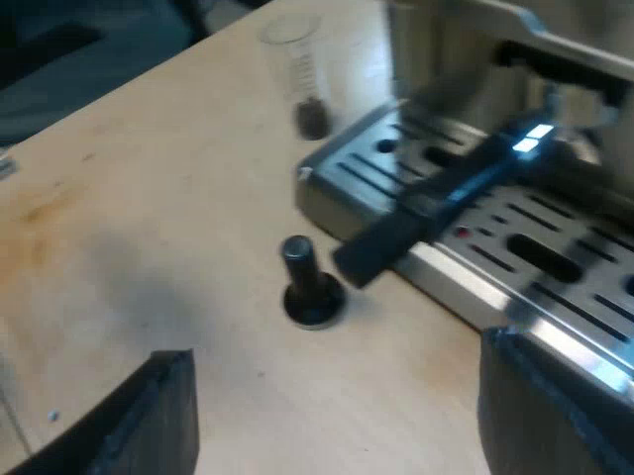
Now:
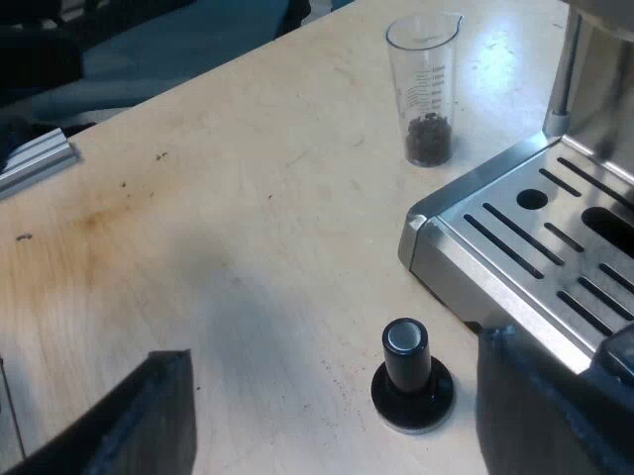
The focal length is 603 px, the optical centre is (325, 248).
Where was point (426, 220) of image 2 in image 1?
[310, 170]
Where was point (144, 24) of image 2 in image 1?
[56, 58]
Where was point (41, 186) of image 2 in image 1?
out of view
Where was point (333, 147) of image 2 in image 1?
[237, 133]
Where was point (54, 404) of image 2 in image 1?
[21, 357]
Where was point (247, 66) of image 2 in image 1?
[157, 77]
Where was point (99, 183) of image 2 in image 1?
[36, 185]
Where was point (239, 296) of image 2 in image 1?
[169, 255]
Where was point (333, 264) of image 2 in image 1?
[245, 221]
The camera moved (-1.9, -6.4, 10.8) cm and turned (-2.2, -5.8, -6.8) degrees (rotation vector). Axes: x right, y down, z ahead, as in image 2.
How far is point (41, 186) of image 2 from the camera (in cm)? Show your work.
Match in image 1: out of view, so can't triangulate
Depth by eye ≈ 59.1 cm
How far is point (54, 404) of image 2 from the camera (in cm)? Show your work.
Match in image 1: (21, 357)
Lens distortion: small
Without the rotation = (21, 357) rotated by (2.2, 5.8, 6.8) degrees = (87, 298)
Parallax in y = 298 − 404 = -106 px
Pixels from centre = 298 − 248 = 50 px
Depth = (focal length × move down − pixels from centre × move ahead) ÷ parallax = (603 × (-6.4) − 50 × 10.8) ÷ (-106) = (-3859.2 − 540) ÷ (-106) = -4399.2 ÷ (-106) = 41.5 cm
